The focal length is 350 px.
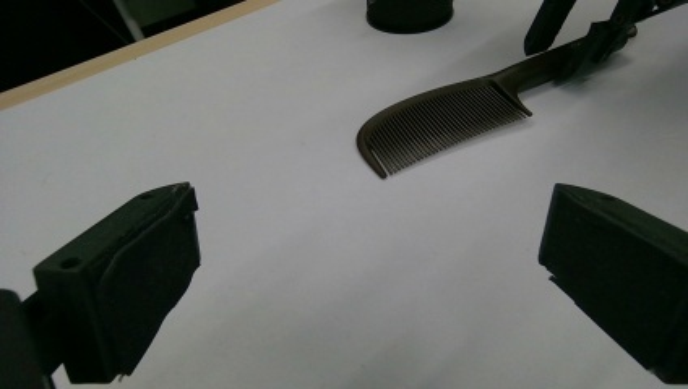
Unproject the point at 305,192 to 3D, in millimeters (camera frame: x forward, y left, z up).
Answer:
(204, 22, 2)

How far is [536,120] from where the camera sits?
226 mm

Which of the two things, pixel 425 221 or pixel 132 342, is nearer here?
pixel 132 342

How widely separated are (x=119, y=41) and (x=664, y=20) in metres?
1.748

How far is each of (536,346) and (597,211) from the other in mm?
86

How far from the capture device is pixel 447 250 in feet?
0.557

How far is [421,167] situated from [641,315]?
0.146 meters

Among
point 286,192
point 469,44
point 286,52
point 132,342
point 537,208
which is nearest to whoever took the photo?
point 132,342

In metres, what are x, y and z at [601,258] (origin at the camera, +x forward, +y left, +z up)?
(0.076, -0.056, -0.014)

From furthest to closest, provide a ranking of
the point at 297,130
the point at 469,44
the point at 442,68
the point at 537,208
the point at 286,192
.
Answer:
the point at 469,44
the point at 442,68
the point at 297,130
the point at 286,192
the point at 537,208

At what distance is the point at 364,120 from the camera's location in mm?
243

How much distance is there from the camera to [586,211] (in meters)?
0.078

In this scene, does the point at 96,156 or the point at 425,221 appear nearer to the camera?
the point at 425,221

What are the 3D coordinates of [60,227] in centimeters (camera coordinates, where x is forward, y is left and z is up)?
(20.2, 16.4, -1.9)

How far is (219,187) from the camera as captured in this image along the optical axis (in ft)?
0.698

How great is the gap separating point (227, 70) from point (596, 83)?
28.8 centimetres

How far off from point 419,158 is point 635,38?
0.739ft

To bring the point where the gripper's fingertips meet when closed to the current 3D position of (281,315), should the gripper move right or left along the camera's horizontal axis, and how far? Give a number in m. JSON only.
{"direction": "left", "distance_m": 0.038}

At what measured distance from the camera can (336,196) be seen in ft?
0.653

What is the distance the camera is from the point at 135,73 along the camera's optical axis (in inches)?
12.64

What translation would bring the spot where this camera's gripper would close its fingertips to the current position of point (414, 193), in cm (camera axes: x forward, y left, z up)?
(8.4, -2.9, 0.3)

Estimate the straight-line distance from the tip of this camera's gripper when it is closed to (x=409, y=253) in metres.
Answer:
0.068

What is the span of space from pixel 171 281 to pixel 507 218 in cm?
15.8

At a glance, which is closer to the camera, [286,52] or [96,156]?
[96,156]

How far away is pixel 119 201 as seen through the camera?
0.212 metres

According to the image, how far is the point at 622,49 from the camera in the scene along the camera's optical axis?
271mm

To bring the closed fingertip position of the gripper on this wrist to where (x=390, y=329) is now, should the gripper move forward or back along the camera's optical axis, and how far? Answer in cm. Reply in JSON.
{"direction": "forward", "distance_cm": 3.6}
